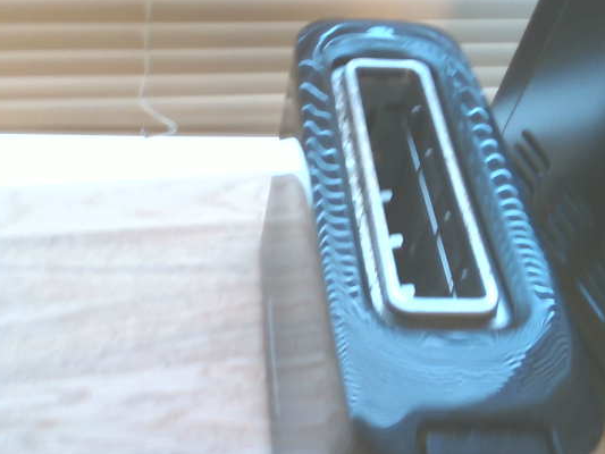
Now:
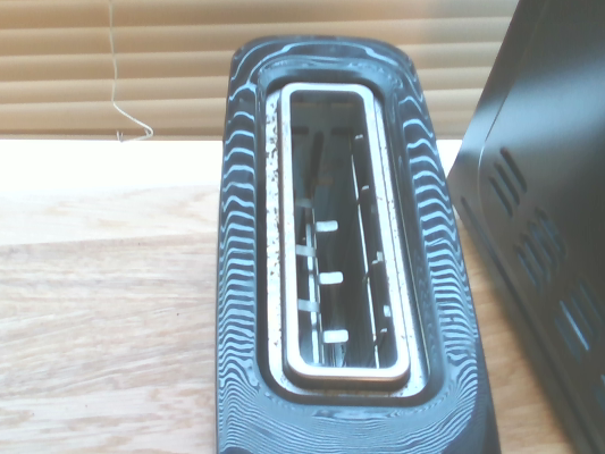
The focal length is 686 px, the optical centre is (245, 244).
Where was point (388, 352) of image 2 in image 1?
[473, 292]
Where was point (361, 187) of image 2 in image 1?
[424, 153]
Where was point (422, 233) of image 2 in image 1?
[493, 187]
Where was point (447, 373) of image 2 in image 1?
[534, 306]
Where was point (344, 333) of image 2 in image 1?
[414, 287]
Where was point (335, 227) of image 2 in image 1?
[389, 196]
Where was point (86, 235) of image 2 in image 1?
[125, 224]
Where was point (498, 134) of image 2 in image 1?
[522, 117]
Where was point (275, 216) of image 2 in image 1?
[355, 173]
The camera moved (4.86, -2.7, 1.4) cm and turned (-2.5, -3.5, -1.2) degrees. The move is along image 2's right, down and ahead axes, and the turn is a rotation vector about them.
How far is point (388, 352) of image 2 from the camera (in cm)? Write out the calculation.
Match in image 1: (473, 292)
Lens distortion: small
Without the rotation = (473, 292) rotated by (2.5, 3.5, 1.2) degrees = (519, 268)
Disparity in x = 519 - 388 = 131 px
Pixels from centre = 519 - 245 = 274 px
Depth = (focal length * move right - pixels from centre * move ahead) / disparity = (686 * 4.86 - 274 * 1.4) / 131 = (3333.96 - 383.6) / 131 = 2950.36 / 131 = 22.5 cm
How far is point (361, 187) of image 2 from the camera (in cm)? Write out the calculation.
Match in image 1: (424, 153)
Lens distortion: small
Without the rotation = (424, 153) rotated by (2.5, 3.5, 1.2) degrees = (473, 125)
Disparity in x = 473 - 361 = 112 px
Pixels from centre = 473 - 245 = 228 px
Depth = (focal length * move right - pixels from centre * move ahead) / disparity = (686 * 4.86 - 228 * 1.4) / 112 = (3333.96 - 319.2) / 112 = 3014.76 / 112 = 26.9 cm
